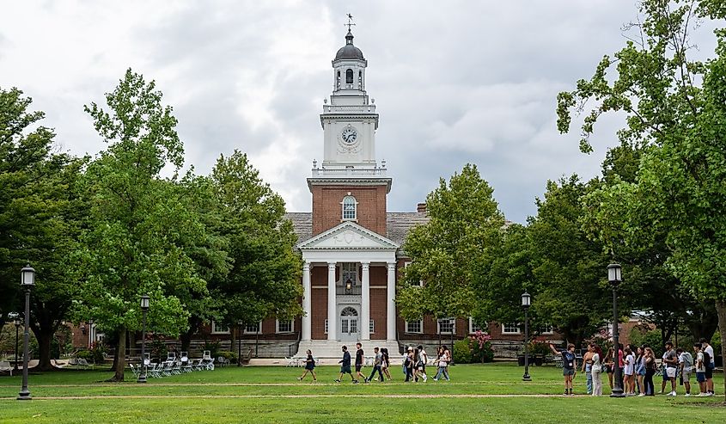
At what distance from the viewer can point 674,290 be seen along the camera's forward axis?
129 ft

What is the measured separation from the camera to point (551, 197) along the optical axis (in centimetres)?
4728

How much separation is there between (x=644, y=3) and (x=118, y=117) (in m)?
19.4

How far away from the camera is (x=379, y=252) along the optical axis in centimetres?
6781

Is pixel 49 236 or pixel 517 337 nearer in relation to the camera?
pixel 49 236

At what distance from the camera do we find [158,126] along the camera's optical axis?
34.2m

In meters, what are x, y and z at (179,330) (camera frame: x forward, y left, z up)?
(38.41, 7.56, -4.89)

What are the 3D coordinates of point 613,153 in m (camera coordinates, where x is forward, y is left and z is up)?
(42.94, -11.58, 2.70)

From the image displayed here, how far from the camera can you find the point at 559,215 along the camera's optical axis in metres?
45.2

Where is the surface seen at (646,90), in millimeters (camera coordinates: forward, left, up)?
(22875, -6972, 2979)

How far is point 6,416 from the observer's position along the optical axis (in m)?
17.9

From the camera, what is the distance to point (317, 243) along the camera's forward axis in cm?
6750

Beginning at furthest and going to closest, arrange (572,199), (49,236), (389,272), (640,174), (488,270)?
1. (389,272)
2. (488,270)
3. (572,199)
4. (49,236)
5. (640,174)

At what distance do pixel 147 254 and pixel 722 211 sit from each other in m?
21.1

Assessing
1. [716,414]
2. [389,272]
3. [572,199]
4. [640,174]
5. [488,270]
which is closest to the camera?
[716,414]

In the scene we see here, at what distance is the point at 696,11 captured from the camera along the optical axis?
23.2 meters

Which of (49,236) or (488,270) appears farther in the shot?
(488,270)

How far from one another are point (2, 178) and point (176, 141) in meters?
6.83

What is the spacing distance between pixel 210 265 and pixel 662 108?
30616mm

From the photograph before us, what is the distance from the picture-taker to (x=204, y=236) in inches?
1398

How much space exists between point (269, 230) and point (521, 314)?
1686cm

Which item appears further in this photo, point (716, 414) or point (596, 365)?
point (596, 365)

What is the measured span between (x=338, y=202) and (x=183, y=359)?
27541mm
